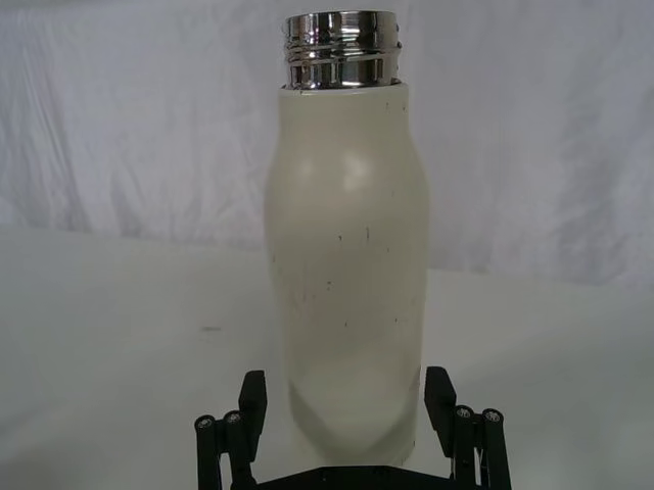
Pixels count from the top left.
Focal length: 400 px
Depth reading at point (328, 150)?
Options: 13 cm | 7 cm | 23 cm
13 cm
Depth reading at point (188, 412)?
Options: 181 cm | 97 cm | 52 cm | 27 cm
27 cm
Depth reading at point (528, 349)?
Options: 237 cm | 62 cm | 32 cm | 122 cm
32 cm
Depth reading at point (88, 387)?
Options: 20 cm | 30 cm | 70 cm | 46 cm
30 cm
Depth reading at point (222, 274)?
Options: 16 cm | 27 cm | 46 cm | 78 cm
46 cm
